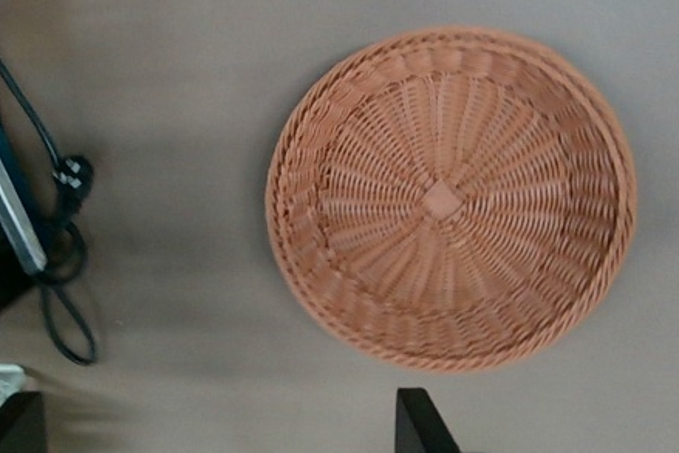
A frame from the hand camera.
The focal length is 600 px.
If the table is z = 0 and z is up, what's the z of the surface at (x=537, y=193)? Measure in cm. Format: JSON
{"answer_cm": 1.6}
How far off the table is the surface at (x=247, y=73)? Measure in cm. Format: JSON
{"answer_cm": 0.0}
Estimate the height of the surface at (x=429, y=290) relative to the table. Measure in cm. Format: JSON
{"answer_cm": 1.5}
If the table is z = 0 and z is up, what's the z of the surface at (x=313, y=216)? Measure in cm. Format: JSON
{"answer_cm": 2.0}
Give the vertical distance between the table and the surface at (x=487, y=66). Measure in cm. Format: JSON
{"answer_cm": 2.7}
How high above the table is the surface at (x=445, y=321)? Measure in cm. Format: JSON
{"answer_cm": 2.3}
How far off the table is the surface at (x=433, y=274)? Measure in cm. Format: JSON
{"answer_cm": 1.6}
